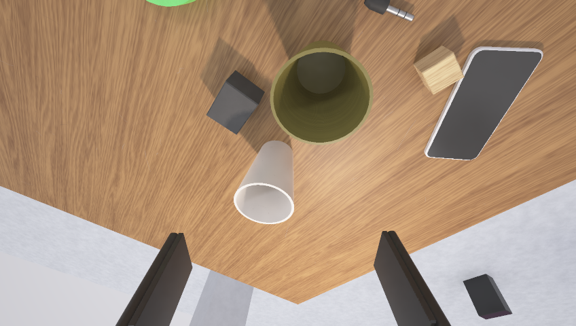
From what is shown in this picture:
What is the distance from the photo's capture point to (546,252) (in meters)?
1.824

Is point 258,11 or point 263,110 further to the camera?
point 263,110

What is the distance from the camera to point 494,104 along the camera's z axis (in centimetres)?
27.4

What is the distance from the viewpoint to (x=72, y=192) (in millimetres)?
497

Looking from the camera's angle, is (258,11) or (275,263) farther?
(275,263)

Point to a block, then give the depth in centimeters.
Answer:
(235, 102), 27.6 centimeters

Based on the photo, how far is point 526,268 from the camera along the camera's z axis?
1.979m

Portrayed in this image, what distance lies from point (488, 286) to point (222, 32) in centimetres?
282.5

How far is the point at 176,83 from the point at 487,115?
398 millimetres

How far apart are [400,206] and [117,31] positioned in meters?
0.484

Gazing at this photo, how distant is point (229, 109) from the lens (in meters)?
0.282

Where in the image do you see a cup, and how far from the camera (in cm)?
(321, 94), 29.2 cm

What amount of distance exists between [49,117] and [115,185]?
0.154 meters

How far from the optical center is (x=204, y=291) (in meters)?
2.183

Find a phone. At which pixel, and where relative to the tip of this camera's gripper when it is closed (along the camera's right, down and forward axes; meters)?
(481, 100), offset (0.229, -0.111, 0.173)

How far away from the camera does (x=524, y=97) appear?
273 mm

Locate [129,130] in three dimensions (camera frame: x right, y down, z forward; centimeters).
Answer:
(-25.5, -5.2, 37.3)

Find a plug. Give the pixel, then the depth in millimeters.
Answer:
[388, 8], 227 millimeters

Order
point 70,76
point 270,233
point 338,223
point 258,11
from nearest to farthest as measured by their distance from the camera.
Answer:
point 258,11, point 70,76, point 338,223, point 270,233

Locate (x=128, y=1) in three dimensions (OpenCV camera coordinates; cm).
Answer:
(-17.7, -18.0, 25.8)

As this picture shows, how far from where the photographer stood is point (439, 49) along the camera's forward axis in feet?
0.811
